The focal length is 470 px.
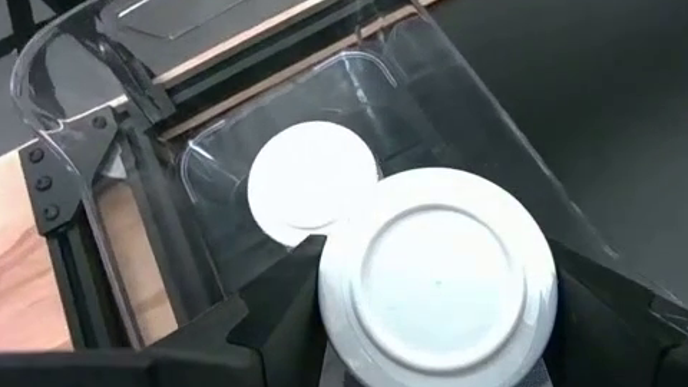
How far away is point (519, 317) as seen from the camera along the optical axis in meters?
0.080

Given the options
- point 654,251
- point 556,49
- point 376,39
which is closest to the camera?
point 654,251

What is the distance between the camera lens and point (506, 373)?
79 mm

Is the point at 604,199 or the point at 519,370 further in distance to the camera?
the point at 604,199

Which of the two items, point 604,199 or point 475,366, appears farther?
point 604,199

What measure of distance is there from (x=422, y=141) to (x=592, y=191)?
9.8cm

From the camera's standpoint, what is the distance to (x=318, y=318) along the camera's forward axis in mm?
90

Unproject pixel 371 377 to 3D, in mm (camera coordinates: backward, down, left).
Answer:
(-83, 32, -5)

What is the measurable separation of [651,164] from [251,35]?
0.247 m

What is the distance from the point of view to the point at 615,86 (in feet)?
0.832

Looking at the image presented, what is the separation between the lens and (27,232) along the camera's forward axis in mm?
307

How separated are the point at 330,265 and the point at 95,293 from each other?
0.756ft

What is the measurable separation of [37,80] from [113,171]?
0.246 ft

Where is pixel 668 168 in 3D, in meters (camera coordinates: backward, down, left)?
(-0.236, -0.013, -0.177)

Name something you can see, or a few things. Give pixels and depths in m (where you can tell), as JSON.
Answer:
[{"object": "clear tray", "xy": [141, 17]}, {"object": "white-lidded jar", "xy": [437, 287], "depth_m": 0.082}]

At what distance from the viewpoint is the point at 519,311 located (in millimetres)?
78

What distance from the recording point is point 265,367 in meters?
0.064

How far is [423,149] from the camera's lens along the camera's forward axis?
0.877ft
